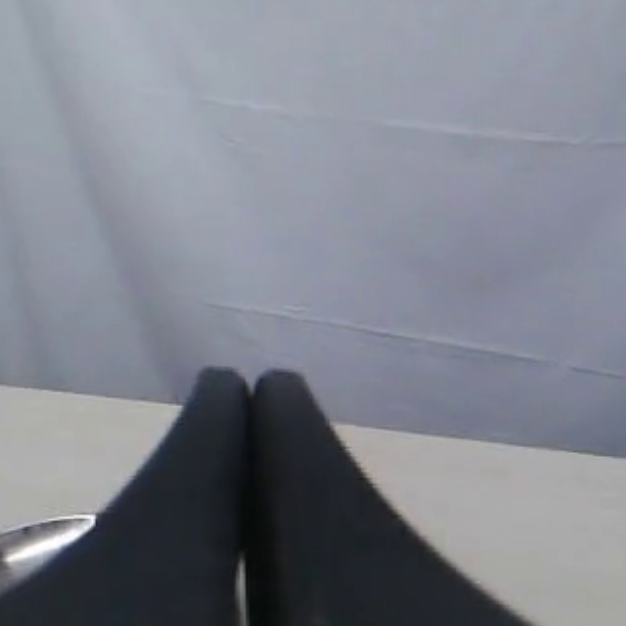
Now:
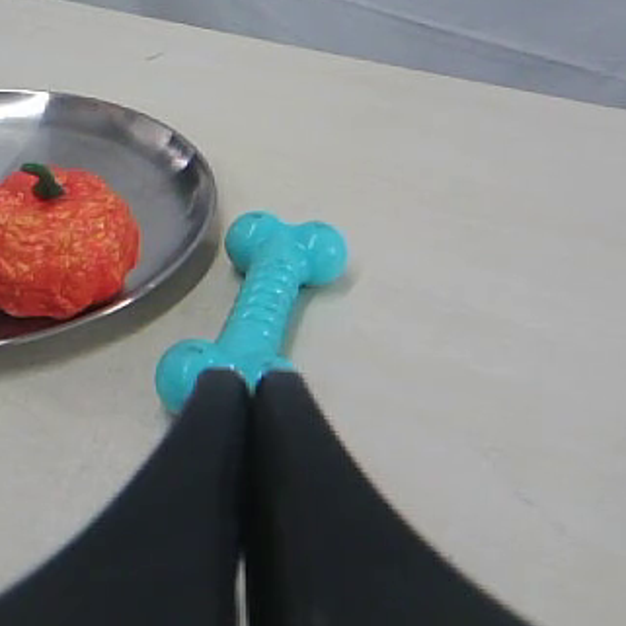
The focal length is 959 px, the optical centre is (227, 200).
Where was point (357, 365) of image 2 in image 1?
out of view
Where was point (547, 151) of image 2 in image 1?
[493, 503]
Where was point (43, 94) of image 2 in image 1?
[90, 517]
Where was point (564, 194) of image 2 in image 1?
[509, 549]
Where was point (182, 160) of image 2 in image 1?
hidden
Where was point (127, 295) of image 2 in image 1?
out of view
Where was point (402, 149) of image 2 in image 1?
hidden
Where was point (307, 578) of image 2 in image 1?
on the gripper
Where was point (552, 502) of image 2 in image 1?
out of view
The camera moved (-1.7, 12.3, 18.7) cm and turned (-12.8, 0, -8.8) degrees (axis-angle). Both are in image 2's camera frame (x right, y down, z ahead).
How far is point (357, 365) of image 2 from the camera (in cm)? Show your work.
In image 1: out of view, so can't triangulate
Estimated depth ≈ 41.7 cm
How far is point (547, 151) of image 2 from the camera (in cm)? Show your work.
In image 1: (493, 503)
Lens distortion: small
Without the rotation = (493, 503) rotated by (12.8, 0, 8.8) degrees = (449, 315)
Shift in y = 315 - 151 = 164 px
Pixels from centre = 315 - 200 = 115 px
Depth = (focal length × move down - pixels from centre × move ahead) / shift = (959 × 12.3 - 115 × 18.7) / 164 = (11795.7 - 2150.5) / 164 = 9645.2 / 164 = 58.8 cm
